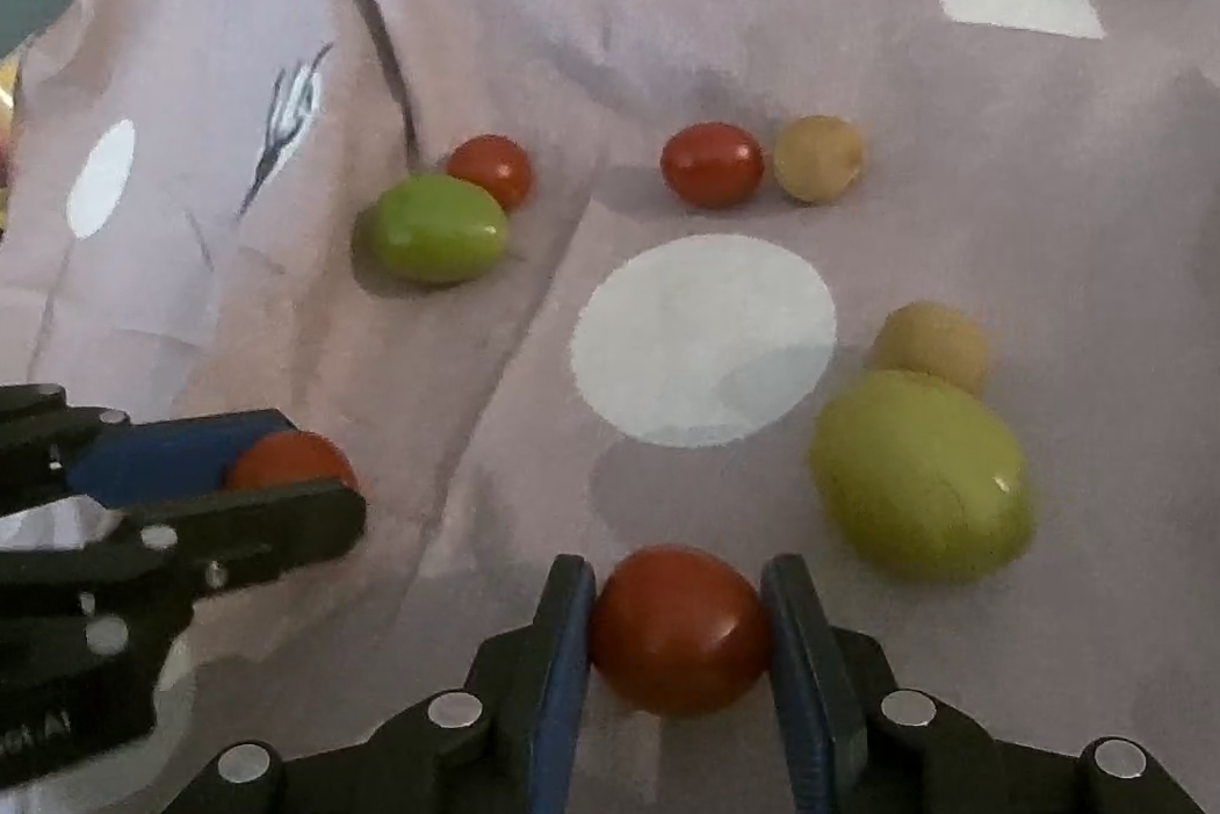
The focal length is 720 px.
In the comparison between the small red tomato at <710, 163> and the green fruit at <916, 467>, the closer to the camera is the green fruit.
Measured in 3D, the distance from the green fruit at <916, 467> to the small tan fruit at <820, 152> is 109mm.
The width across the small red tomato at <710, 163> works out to 30mm.
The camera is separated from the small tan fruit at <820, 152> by 190mm.
